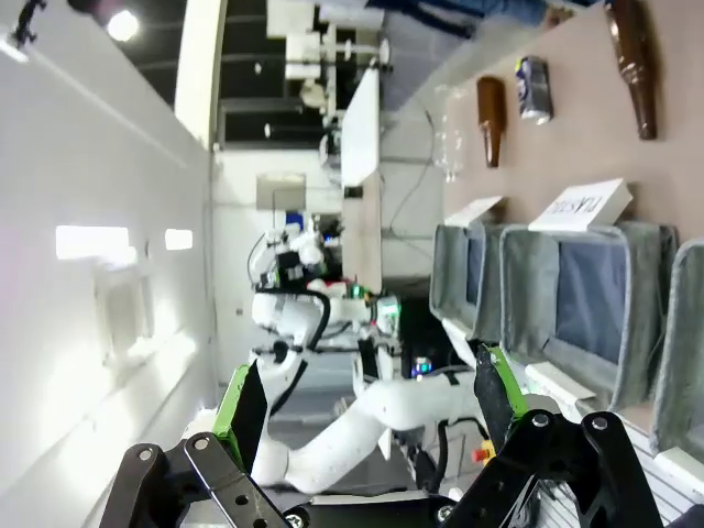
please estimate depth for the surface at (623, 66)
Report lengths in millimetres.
About 359 mm.
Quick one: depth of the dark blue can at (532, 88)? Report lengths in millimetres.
571 mm or so.
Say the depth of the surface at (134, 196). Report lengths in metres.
3.017 m from the camera.
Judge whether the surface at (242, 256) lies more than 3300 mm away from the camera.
Yes.
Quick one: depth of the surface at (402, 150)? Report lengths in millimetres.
Looks like 3079 mm.
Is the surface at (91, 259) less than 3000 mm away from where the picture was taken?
Yes.
